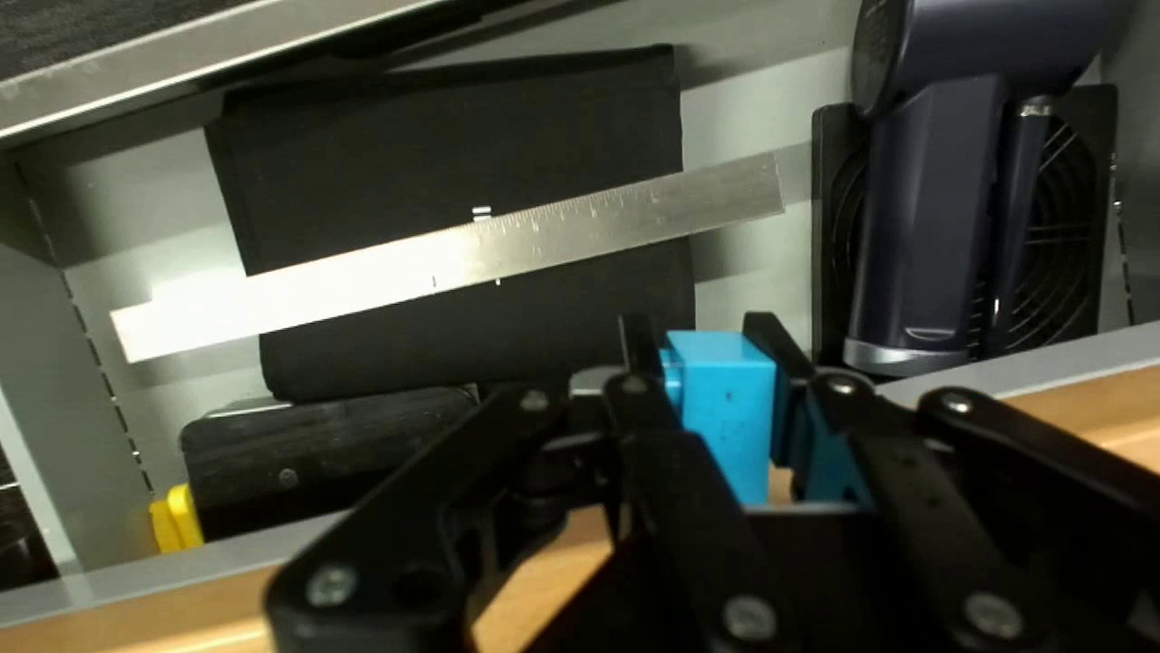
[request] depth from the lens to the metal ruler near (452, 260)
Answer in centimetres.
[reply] ~29.6 centimetres.
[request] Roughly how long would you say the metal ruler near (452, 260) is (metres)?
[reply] ~0.305 metres.
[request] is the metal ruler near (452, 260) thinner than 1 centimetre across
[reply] No.
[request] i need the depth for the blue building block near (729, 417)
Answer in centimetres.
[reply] ~14.1 centimetres.
